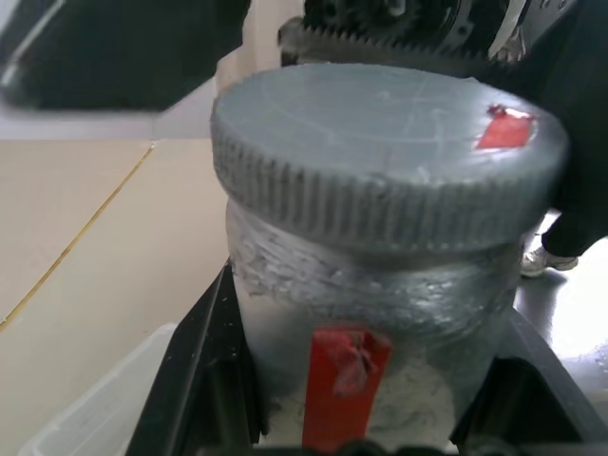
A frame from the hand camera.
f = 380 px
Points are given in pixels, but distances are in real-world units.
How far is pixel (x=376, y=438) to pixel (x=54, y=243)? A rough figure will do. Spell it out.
Forty centimetres.

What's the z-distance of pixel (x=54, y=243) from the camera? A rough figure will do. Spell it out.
Thirty-seven centimetres.

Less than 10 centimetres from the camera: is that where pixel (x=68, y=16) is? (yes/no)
Yes.

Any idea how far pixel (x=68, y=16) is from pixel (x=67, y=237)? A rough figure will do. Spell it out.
Thirty-eight centimetres.

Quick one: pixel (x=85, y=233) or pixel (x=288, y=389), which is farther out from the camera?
Pixel (x=85, y=233).

